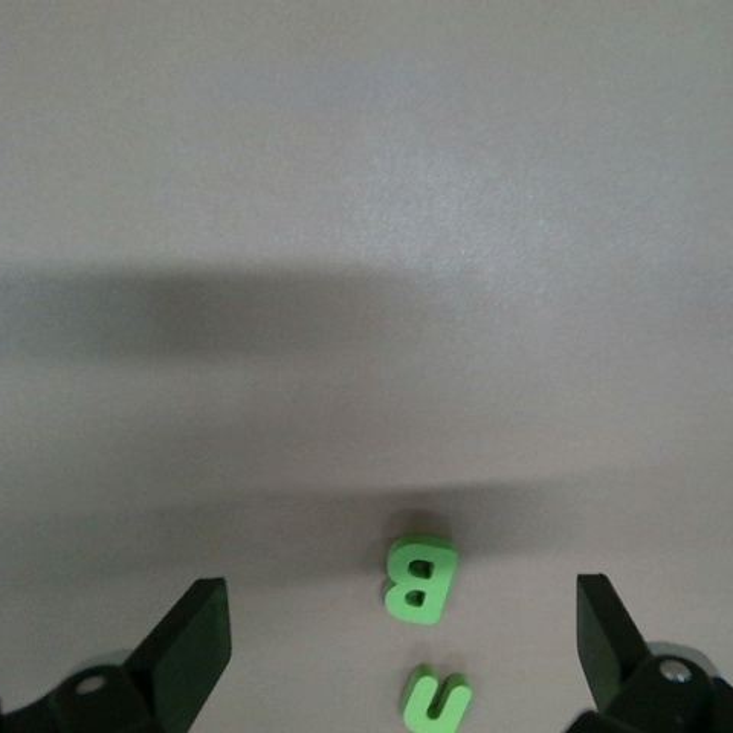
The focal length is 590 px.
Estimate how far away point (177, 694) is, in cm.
11.9
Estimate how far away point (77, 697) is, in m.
0.099
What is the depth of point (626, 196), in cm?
17.0
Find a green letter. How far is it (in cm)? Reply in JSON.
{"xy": [420, 565], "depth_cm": 17.4}
